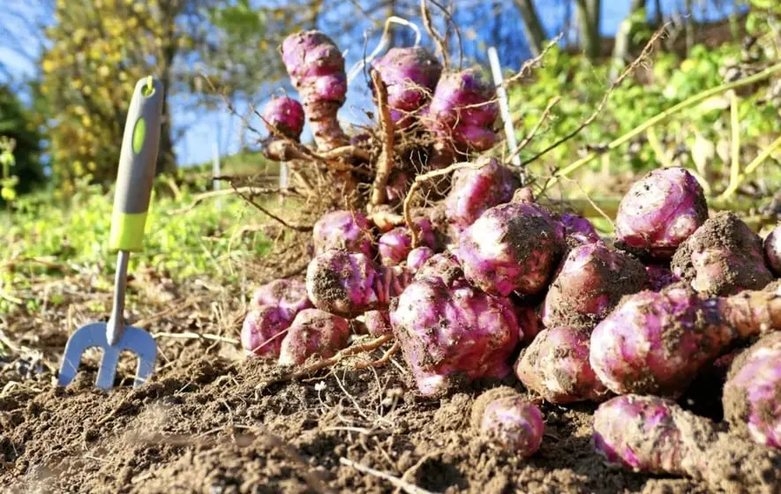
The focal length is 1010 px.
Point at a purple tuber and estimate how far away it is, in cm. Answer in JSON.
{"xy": [452, 332], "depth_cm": 65.3}
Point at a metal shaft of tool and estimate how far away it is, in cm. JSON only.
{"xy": [118, 299], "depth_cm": 82.4}
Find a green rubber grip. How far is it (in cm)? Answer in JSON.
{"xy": [137, 166], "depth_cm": 80.6}
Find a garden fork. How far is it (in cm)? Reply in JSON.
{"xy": [124, 243], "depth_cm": 82.3}
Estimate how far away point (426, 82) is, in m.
0.847
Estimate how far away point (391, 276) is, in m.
0.726
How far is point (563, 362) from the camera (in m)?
0.618
